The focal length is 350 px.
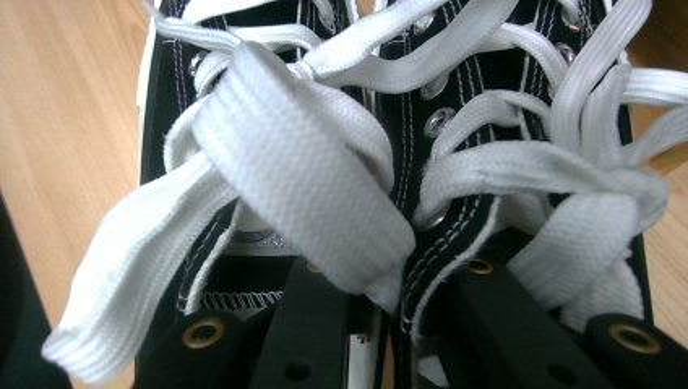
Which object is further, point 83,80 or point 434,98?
point 83,80

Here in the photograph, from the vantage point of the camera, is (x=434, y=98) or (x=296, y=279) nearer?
(x=296, y=279)

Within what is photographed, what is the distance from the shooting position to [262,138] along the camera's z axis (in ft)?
0.198

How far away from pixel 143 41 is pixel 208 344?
10.33 inches

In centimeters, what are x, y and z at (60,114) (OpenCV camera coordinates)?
(-19.3, -5.5, 23.9)

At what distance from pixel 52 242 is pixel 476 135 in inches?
10.01

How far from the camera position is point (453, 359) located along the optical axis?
0.230 ft

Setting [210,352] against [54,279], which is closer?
[210,352]

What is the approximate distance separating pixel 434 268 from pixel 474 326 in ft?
0.061

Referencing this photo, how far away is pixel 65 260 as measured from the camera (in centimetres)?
21.5

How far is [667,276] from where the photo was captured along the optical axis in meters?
0.191

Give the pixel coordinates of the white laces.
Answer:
(309, 187)

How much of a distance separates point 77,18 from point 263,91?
0.289 metres

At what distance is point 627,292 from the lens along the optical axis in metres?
0.072

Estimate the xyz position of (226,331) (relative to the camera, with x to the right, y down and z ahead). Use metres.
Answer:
(-0.020, 0.023, 0.060)

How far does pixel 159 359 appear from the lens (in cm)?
5.4

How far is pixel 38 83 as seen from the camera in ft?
0.806

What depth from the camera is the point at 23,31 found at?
256 mm
